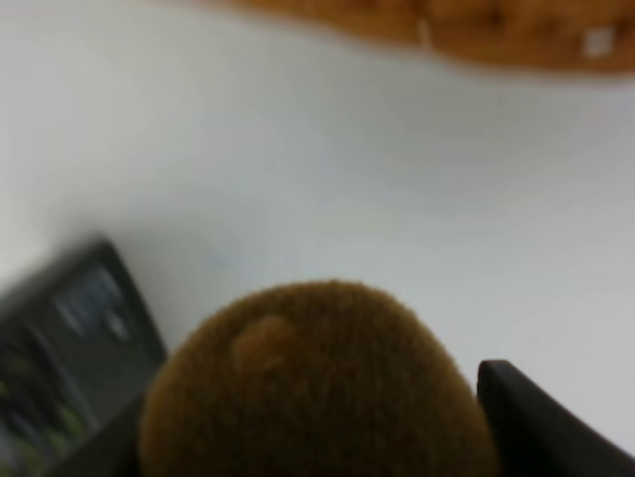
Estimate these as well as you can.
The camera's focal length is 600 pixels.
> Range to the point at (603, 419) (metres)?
about 0.246 metres
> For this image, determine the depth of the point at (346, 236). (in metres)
about 0.242 metres
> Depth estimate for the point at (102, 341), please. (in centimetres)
about 23.5 centimetres
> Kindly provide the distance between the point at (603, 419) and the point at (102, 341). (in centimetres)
about 20.3 centimetres
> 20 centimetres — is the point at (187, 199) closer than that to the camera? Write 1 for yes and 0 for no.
0
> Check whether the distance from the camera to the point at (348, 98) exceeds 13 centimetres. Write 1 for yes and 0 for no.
1
